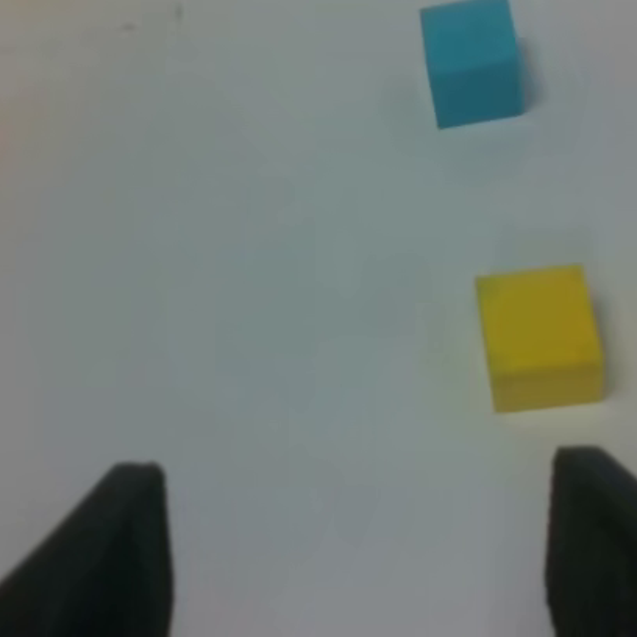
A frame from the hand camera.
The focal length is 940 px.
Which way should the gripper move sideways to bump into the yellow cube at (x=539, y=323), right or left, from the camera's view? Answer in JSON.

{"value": "right"}

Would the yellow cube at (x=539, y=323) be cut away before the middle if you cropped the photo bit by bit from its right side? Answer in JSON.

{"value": "yes"}

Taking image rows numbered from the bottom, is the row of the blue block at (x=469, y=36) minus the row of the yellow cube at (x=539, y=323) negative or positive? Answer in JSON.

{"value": "positive"}

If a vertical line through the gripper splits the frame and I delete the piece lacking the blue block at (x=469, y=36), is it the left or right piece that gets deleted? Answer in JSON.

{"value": "left"}

